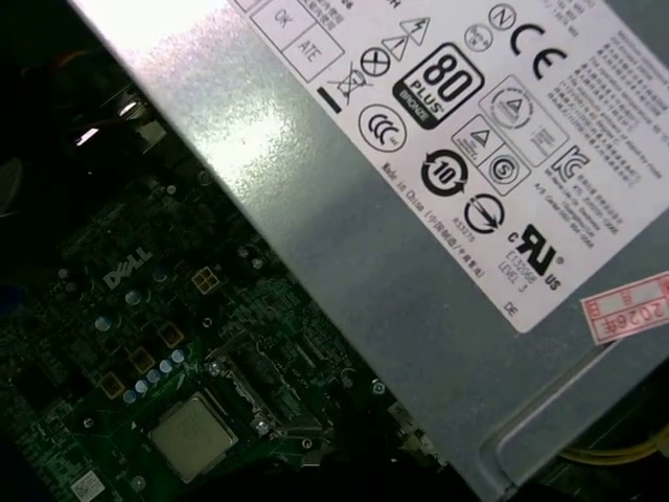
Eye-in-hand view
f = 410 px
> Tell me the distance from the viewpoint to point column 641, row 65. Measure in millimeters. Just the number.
60
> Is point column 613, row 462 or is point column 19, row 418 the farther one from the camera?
point column 19, row 418
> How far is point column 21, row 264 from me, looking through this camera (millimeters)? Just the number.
155
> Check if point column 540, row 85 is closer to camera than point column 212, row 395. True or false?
True
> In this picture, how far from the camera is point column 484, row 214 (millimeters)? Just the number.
60
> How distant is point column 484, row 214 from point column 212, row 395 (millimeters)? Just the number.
172
